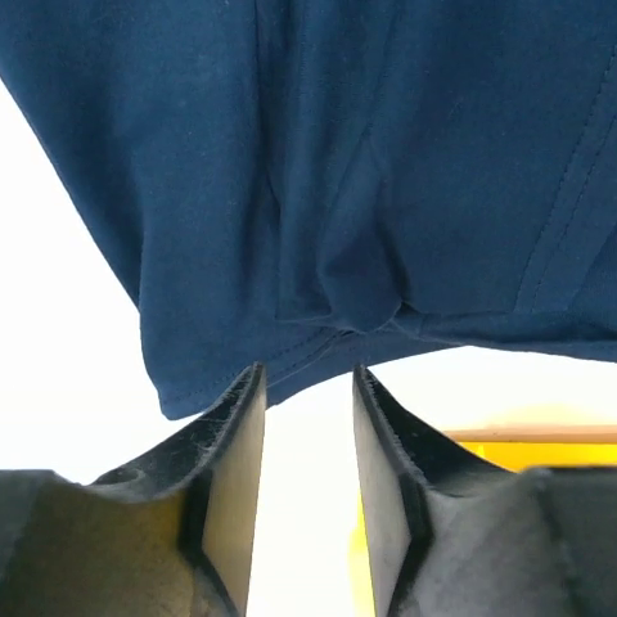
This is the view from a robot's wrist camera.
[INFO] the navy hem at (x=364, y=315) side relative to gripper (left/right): right
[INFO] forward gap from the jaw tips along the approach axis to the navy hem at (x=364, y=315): 3 centimeters
